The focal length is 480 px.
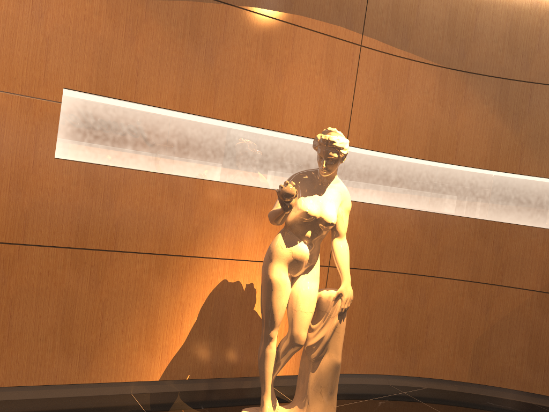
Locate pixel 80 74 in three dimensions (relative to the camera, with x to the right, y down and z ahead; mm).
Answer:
(-1126, -761, 2762)

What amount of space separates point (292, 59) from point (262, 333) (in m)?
1.86

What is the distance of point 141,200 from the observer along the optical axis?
297cm

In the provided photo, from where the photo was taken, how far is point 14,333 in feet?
8.97

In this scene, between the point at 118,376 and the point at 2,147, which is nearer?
the point at 2,147

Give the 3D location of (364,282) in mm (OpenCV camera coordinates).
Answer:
(705, 597, 3713)

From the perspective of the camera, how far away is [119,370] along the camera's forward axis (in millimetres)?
2999

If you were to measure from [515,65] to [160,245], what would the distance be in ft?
10.2

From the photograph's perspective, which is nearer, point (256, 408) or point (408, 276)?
point (256, 408)

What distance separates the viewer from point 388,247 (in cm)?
375

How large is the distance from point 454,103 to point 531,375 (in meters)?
2.30

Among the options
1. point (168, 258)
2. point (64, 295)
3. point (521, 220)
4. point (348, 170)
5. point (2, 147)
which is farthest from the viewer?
point (521, 220)

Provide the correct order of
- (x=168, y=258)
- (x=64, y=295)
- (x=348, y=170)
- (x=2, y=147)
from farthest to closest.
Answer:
(x=348, y=170)
(x=168, y=258)
(x=64, y=295)
(x=2, y=147)

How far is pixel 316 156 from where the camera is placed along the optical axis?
3462 mm

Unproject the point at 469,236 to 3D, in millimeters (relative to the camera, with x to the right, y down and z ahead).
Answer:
(1586, 251, 3868)

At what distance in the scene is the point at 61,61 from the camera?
2.72 meters

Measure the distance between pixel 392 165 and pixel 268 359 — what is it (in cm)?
179

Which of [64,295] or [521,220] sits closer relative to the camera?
[64,295]

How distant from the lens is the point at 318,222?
2.75 m

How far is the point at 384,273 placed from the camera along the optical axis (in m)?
3.76

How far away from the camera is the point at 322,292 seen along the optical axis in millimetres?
2876

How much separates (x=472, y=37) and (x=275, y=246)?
2456 millimetres

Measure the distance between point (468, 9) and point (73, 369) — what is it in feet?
12.7
